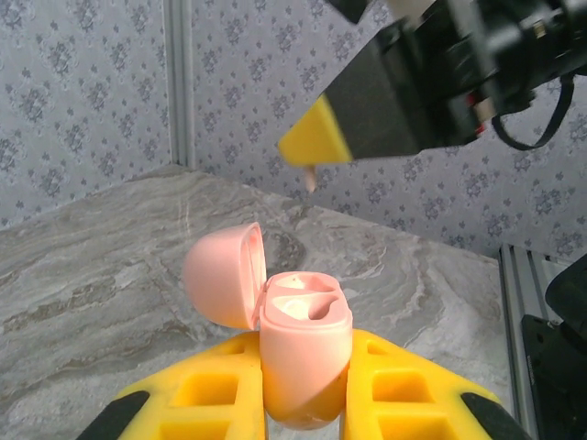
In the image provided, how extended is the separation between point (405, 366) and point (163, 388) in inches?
1.86

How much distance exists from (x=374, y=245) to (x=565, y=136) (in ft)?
1.133

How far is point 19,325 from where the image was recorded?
385 mm

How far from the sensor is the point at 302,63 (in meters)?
0.716

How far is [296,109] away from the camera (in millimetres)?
757

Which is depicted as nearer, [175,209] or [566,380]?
[566,380]

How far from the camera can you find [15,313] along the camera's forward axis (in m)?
0.400

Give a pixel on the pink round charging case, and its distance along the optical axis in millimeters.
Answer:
(304, 352), 69 millimeters

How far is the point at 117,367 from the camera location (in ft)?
1.165

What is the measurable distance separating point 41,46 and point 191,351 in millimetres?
513

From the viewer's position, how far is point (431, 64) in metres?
0.152

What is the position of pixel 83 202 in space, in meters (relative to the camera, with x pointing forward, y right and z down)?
(0.642, -0.374, -0.032)

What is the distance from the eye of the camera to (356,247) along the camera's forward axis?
0.605m

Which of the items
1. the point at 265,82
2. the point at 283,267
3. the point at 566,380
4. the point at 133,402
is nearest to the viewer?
the point at 133,402

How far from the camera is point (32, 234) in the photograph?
0.535m

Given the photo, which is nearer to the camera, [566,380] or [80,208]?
[566,380]

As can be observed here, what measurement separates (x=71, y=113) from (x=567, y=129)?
0.818 m

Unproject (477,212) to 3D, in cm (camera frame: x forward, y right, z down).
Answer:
(66.8, 34.7, -1.5)
